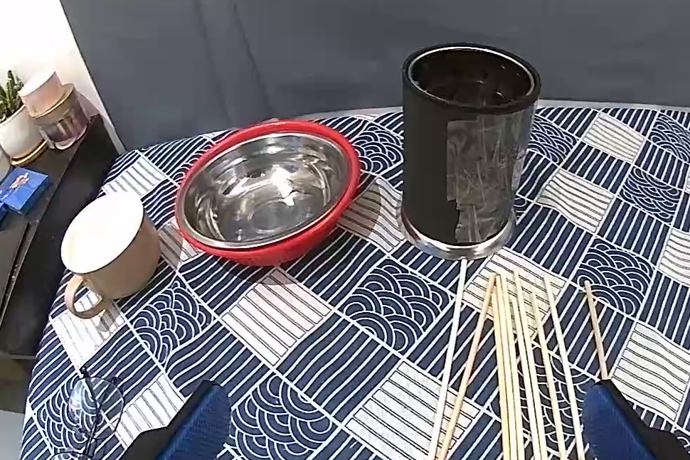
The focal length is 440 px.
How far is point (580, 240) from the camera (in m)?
0.42
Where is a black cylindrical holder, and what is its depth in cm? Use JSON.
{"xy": [474, 134], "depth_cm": 29.7}
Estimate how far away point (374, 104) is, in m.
0.54
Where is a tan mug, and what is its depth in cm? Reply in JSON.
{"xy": [111, 246], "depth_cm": 33.6}
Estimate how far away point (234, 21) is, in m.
0.42
